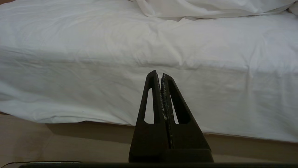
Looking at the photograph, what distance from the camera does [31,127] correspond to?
83.2 cm

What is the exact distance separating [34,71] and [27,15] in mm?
211

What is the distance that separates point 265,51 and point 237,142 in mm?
525

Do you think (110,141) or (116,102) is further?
(110,141)

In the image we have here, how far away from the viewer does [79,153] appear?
2.399 feet

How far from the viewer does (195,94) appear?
0.389 meters

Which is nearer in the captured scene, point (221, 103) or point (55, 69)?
point (221, 103)

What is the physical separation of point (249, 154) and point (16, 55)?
0.959m

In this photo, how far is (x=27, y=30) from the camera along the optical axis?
42.9 centimetres

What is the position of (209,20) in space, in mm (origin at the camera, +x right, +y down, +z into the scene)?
(178, -189, 440)

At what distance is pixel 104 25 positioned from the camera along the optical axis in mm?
423

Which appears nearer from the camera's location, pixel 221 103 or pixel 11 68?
pixel 221 103

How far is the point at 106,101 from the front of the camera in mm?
466

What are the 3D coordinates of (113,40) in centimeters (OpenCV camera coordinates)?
(-9.2, -11.2, 38.4)

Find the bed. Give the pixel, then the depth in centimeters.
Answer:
[93, 93], 45.5 centimeters

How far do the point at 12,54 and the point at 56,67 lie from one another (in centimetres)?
12.7

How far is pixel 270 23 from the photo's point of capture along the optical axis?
17.33 inches

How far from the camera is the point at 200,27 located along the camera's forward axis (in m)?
0.400
